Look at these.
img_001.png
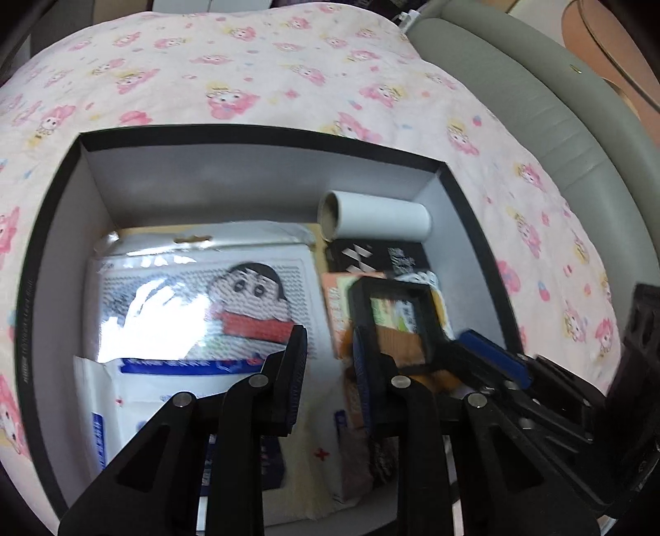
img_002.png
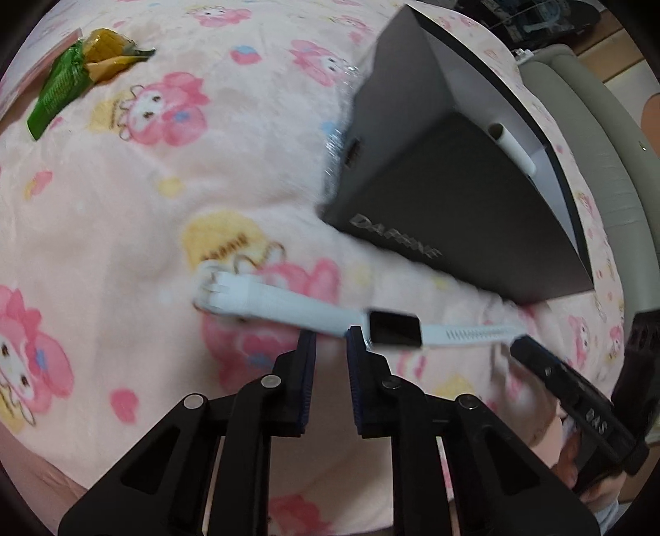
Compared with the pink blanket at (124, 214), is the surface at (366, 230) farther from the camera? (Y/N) Y.
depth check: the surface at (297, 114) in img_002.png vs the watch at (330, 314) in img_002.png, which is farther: The surface at (297, 114) in img_002.png.
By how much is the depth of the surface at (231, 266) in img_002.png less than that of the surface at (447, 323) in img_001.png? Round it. 0.09 metres.
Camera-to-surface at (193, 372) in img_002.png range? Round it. 0.10 metres.
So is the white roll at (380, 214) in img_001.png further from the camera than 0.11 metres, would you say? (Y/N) Y.
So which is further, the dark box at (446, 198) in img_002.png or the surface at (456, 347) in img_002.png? The surface at (456, 347) in img_002.png.
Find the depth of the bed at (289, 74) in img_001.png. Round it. 0.36 metres.
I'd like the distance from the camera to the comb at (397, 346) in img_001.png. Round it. 0.17 metres.
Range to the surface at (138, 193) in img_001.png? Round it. 0.14 metres.
